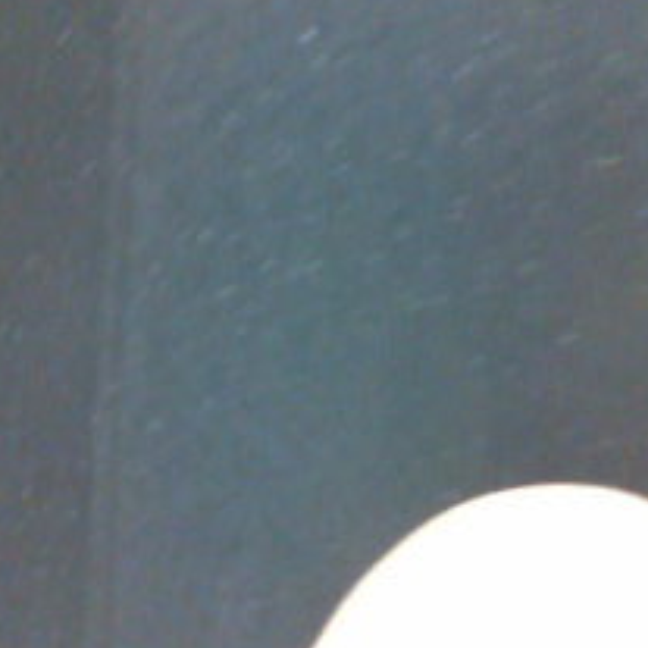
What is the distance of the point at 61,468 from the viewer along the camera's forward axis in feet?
0.57

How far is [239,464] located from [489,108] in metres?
0.07

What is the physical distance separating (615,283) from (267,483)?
2.98 inches

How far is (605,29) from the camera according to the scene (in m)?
0.15

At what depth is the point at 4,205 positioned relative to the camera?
171 mm

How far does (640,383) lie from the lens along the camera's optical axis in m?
0.15

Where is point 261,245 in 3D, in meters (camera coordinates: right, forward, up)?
(-0.013, 0.162, 0.011)

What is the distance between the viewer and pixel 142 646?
17.2 cm

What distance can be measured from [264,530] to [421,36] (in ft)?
0.25

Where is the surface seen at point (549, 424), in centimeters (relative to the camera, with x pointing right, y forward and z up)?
(4.5, 15.4, -1.3)

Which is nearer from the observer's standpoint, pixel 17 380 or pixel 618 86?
pixel 618 86

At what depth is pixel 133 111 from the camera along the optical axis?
16.4 centimetres

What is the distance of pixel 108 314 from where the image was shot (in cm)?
16.8

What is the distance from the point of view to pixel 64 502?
6.82 inches

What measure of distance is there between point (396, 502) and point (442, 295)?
0.100ft

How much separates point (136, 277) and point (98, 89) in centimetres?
2.7

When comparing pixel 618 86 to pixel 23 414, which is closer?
pixel 618 86

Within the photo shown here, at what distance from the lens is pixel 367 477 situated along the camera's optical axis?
0.16 m

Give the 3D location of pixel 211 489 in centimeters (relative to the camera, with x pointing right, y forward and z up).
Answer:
(-2.4, 16.7, -2.4)
